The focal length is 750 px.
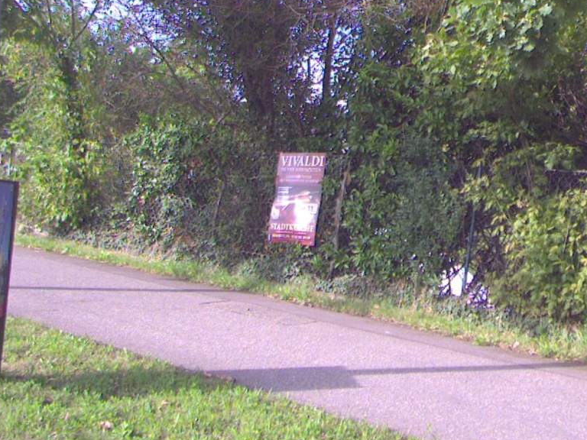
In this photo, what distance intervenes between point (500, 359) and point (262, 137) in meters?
5.62

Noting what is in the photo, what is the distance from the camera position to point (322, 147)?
35.0 feet

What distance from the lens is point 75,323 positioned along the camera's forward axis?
7.38 metres

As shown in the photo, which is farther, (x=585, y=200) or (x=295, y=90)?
(x=295, y=90)

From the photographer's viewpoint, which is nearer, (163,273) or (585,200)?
(585,200)

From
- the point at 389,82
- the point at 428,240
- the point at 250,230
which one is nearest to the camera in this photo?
the point at 428,240

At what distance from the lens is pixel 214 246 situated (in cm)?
1120

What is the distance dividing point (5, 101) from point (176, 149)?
35.1 m

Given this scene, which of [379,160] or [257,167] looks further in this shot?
[257,167]

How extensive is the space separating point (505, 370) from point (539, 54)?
10.6 ft

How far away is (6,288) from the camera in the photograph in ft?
17.5

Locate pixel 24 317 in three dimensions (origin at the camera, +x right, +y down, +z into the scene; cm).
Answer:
(-231, 83, 725)

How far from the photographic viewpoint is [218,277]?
1059 cm

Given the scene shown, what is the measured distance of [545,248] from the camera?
7442mm

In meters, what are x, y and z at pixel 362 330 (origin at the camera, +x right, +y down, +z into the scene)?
(0.73, 1.12, 7.98)

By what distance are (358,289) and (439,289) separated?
4.01 feet

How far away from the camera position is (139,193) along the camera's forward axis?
12.5 m

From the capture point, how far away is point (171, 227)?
1199 cm

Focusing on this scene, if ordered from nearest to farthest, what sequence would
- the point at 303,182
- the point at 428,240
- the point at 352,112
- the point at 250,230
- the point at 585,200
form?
the point at 585,200
the point at 428,240
the point at 303,182
the point at 250,230
the point at 352,112

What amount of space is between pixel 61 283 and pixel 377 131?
13.7ft

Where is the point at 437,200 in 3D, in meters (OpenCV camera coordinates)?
(1.67, -0.22, 8.67)

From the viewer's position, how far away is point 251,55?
11.2m

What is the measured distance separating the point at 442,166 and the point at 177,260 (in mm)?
4571
